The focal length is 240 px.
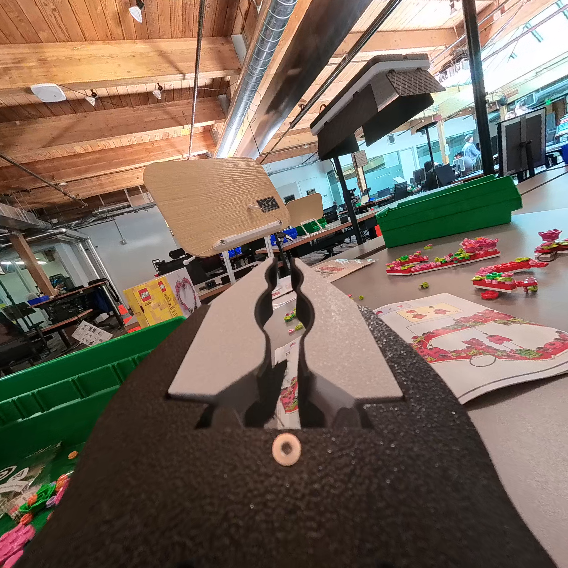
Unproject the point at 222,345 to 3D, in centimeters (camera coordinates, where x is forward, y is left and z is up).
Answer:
(7.8, 2.0, -2.0)

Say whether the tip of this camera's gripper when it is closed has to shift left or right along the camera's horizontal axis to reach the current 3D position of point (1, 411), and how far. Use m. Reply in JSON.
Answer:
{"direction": "left", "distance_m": 0.310}

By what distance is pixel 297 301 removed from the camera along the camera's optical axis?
106 mm

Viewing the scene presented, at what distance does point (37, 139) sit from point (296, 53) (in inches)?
148.40

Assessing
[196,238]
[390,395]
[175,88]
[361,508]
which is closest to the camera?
[361,508]

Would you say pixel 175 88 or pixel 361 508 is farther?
pixel 175 88

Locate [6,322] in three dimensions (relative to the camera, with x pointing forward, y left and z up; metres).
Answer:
(2.889, 3.359, -0.461)

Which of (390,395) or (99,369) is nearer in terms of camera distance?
(390,395)

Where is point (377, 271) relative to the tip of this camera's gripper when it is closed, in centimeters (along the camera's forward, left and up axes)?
(37.0, -20.4, 1.2)

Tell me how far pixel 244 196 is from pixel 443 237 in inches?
20.47

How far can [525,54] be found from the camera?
15.057 ft

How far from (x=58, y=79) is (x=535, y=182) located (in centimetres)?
416.6

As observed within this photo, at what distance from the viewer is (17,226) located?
4752 mm

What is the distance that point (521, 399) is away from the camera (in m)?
0.159

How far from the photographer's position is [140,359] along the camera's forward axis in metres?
0.262

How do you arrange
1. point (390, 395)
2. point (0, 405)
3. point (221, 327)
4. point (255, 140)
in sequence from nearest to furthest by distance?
point (390, 395), point (221, 327), point (0, 405), point (255, 140)

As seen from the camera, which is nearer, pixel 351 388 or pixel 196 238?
pixel 351 388

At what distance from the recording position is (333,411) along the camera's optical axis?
0.070 m

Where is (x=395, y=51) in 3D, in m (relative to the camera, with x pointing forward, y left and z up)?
(4.286, -2.003, 4.174)

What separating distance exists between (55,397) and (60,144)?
4.940 meters

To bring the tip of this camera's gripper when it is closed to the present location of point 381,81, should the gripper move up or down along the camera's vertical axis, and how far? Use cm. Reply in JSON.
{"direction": "up", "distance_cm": 43.7}

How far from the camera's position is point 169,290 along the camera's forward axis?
1.571 ft

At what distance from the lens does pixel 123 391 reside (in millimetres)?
64

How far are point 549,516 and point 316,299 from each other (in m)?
0.143

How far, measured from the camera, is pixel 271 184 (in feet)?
2.329

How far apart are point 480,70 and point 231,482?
1.928m

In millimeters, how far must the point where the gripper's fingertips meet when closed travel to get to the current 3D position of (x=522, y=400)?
184
